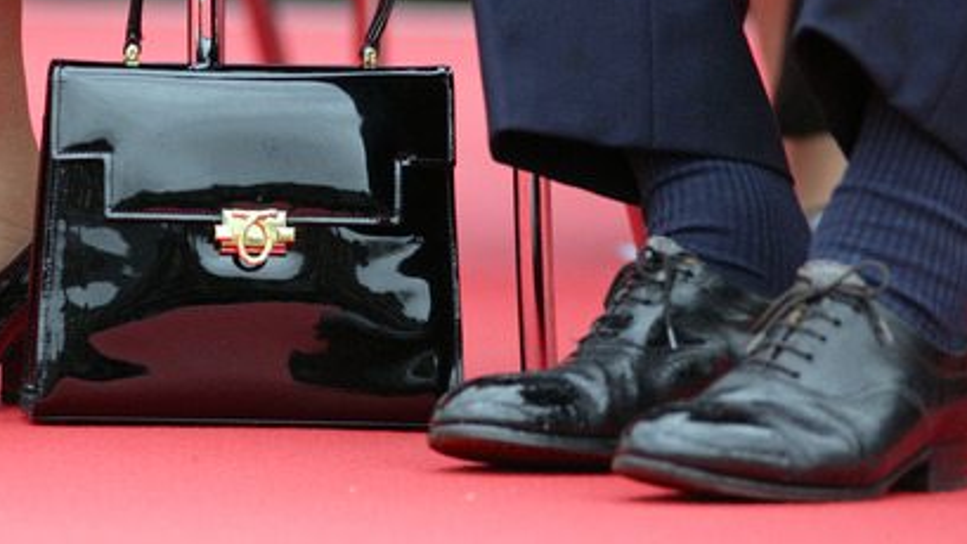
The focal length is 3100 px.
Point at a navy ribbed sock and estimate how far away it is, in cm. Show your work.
Position in the image: (911, 223)
Edge pixels: (866, 107), (956, 348)
Span in the image = √((956 - 866)² + (348 - 107)²) = 257 px
True span ≈ 13.6 cm
Distance from the camera = focal length × true span / span in the image = 3100 × 13.6 / 257 = 164.0 cm
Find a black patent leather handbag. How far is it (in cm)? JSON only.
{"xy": [247, 225], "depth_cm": 186.7}
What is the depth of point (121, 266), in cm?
187.0
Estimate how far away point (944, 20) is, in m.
1.612
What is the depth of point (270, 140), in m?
1.883
